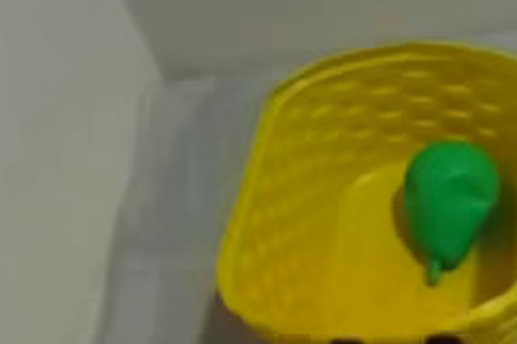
The longest visible dimension of the green pear is 92mm.
Side to side, the width of the green pear is about 65mm.
Relative to the camera, the yellow basket sits at a depth of 553mm.
A string stretched from the green pear near column 448, row 199 to the yellow basket near column 301, row 223 would measure 107mm.
From the lens, the green pear is about 533mm away.
